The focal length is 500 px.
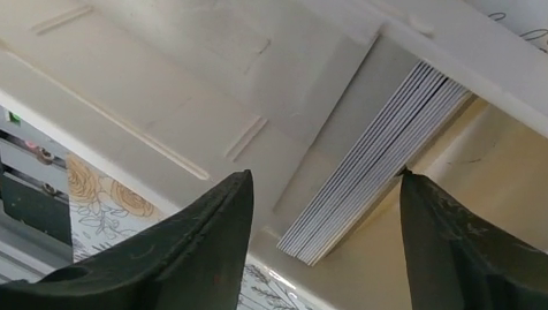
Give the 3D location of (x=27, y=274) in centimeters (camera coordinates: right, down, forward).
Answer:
(-17.3, 8.4, 38.0)

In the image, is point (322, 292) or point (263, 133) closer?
point (322, 292)

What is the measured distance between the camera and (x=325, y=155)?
19.6 centimetres

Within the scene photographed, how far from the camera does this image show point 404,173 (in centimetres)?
13.6

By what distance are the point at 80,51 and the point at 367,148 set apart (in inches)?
4.63

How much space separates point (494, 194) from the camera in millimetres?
145

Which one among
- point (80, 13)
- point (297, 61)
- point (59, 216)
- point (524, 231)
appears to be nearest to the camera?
point (524, 231)

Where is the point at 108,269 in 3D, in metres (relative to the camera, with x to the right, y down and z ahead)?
(-0.024, 0.017, 0.079)

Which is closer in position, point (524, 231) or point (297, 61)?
point (524, 231)

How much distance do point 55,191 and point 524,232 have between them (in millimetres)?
301

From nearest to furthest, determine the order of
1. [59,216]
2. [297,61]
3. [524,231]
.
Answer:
1. [524,231]
2. [297,61]
3. [59,216]

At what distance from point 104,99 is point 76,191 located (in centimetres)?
13.6

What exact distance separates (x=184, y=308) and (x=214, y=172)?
0.337 ft

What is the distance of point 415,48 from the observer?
0.104m

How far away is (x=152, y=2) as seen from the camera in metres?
0.193

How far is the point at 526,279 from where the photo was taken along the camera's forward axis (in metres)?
0.069

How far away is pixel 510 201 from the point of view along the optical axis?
13.8cm

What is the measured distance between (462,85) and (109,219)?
24.1 centimetres

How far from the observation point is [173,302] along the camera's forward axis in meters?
0.070

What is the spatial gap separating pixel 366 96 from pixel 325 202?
47 mm

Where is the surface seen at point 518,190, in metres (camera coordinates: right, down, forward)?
(0.071, 0.011, 0.136)

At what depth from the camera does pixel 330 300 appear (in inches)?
6.38

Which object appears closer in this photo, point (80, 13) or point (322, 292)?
point (322, 292)
